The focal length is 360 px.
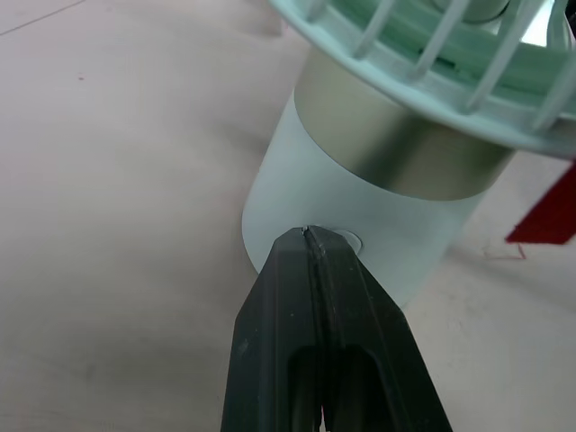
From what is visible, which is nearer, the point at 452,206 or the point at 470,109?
the point at 470,109

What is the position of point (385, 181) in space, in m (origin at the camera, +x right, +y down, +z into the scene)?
(0.024, -0.009, 0.089)

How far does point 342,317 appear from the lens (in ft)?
0.20

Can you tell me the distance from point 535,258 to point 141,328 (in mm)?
190

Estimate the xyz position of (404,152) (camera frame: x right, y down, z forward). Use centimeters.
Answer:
(2.7, -1.5, 8.3)

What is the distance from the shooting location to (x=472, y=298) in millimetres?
157

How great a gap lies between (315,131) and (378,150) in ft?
0.06

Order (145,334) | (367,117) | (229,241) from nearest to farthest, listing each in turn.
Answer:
1. (367,117)
2. (145,334)
3. (229,241)

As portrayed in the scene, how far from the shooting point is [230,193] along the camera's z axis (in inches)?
6.36

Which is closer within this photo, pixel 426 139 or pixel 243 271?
pixel 426 139

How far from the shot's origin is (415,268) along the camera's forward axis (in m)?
0.12

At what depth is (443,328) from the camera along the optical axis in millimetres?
144

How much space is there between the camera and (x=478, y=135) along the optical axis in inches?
2.41

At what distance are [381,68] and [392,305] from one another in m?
0.04

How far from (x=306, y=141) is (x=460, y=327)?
106mm

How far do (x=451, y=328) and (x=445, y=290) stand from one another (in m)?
0.02

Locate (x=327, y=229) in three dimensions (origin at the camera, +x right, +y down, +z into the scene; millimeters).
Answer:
(11, 4, 97)

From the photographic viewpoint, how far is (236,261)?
0.461ft

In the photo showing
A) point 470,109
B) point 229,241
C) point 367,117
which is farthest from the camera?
point 229,241

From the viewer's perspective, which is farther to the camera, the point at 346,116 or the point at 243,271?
the point at 243,271

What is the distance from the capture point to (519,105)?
61 mm

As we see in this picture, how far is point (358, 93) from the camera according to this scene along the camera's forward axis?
8.0 cm
